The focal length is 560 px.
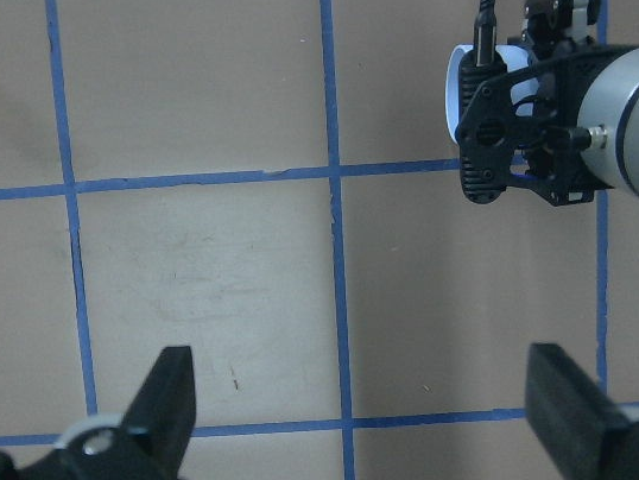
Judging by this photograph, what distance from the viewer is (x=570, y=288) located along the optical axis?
51.1 centimetres

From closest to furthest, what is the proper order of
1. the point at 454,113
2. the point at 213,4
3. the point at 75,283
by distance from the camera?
the point at 454,113, the point at 213,4, the point at 75,283

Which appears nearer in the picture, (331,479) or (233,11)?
(233,11)

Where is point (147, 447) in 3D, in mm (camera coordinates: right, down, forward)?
(-34, 41, 110)

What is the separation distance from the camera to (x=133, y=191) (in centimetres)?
50.0

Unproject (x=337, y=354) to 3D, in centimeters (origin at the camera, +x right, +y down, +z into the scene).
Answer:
(1.7, 10.7, 52.1)

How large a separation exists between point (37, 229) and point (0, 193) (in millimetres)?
46

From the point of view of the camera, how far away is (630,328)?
1.693 feet

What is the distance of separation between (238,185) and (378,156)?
0.422ft

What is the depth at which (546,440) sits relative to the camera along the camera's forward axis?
0.13 m

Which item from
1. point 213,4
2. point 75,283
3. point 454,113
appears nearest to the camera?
point 454,113

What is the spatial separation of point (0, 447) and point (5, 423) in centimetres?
2.5

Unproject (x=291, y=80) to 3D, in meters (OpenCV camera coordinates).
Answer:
(-0.025, -0.141, 0.485)

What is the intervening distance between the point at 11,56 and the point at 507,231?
1.538 feet

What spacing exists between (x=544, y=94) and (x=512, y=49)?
64 millimetres

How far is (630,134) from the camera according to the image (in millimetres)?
235

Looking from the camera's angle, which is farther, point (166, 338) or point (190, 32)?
point (166, 338)

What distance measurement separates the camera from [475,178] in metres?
0.31

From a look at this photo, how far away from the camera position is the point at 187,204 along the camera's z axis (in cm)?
50.2

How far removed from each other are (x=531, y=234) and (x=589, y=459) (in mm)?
421

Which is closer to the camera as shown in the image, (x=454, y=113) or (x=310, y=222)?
(x=454, y=113)

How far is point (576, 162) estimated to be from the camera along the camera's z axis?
28.2 centimetres

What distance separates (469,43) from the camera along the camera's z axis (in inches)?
18.91
